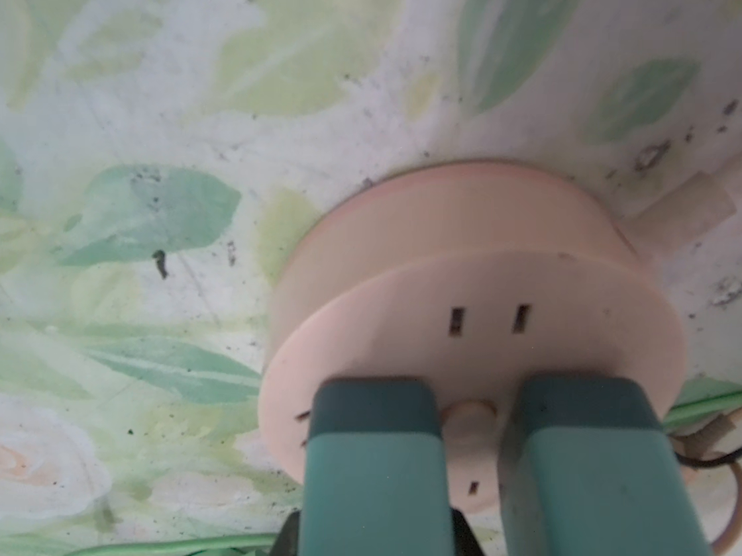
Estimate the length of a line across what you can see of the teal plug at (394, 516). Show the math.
Real size: about 2.5 cm
Endpoints: (301, 516), (450, 516)
Apparent size = 450 - 301 = 149 px
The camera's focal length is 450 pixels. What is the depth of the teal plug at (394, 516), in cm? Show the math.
Depth = focal length * real size / apparent size = 450 * 2.5 / 149 = 7.6 cm
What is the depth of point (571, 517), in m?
0.074
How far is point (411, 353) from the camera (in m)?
0.089
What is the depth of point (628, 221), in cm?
11.0
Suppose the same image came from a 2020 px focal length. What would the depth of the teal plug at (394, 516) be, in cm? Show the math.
Depth = focal length * real size / apparent size = 2020 * 2.5 / 149 = 33.9 cm
